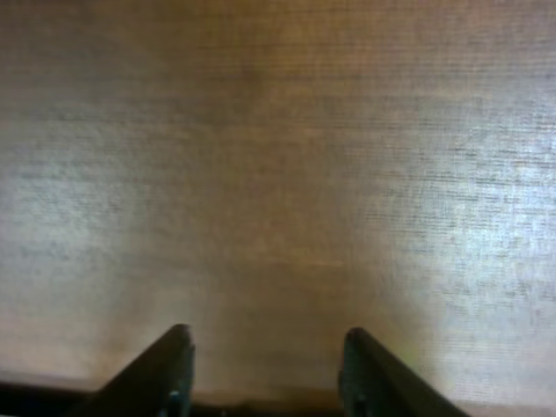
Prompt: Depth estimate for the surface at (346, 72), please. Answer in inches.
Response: The surface at (346, 72) sits about 4.8 in away.

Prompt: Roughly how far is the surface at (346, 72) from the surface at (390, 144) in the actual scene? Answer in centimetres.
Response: Around 3.0 cm, point to point.

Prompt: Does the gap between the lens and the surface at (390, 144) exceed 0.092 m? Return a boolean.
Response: true

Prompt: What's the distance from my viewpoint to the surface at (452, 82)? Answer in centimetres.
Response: Depth: 12.0 cm.

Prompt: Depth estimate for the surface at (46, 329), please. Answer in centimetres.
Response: Close to 22.7 cm.

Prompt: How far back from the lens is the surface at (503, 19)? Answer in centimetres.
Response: 10.9 cm from the camera.

